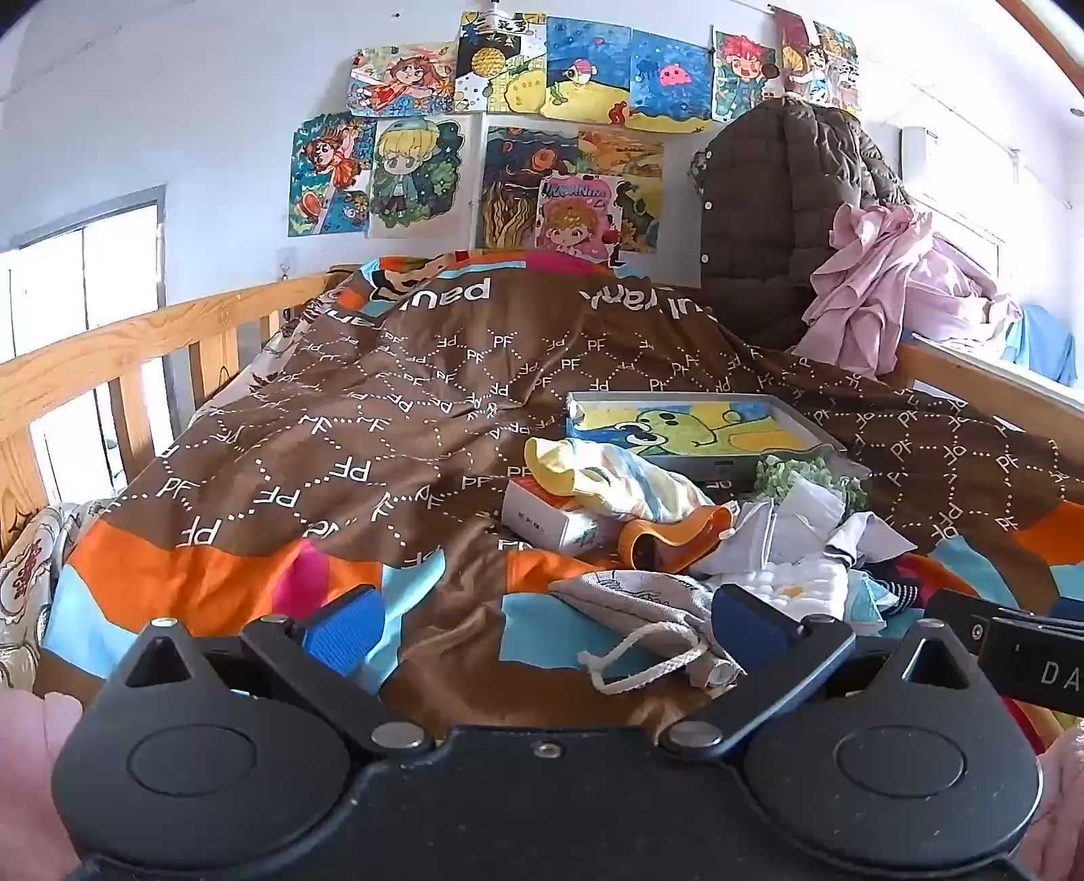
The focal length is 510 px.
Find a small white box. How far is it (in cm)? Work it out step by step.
Pixel: (547, 521)
Endpoints: (504, 497), (601, 545)
Size in pixels = sqrt((601 - 504)**2 + (545 - 497)**2) = 108 px
Actual size ~ 9.7 cm
Distance from the camera = focal length * actual size / size in pixels = 510 * 9.7 / 108 = 45.8 cm
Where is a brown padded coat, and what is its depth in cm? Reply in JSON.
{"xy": [777, 173], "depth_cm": 93.2}
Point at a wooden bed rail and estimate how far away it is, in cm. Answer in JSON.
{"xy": [212, 319], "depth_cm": 57.6}
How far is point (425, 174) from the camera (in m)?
1.226
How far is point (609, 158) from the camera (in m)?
1.265
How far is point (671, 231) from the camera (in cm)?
137.1
